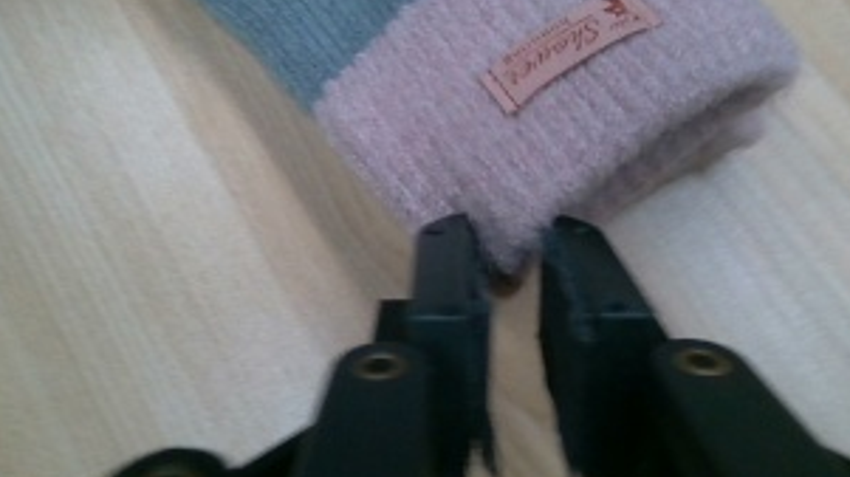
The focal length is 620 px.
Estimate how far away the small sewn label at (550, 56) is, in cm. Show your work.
Real size ≈ 3.1 cm
Opposite edges: (492, 92), (639, 3)
Size in pixels = √((639 - 492)² + (92 - 3)²) = 172 px
Distance = focal length × real size / size in pixels = 620 × 3.1 / 172 = 11.2 cm
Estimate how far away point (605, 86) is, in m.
0.11
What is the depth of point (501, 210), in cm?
9.1
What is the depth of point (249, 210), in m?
0.14
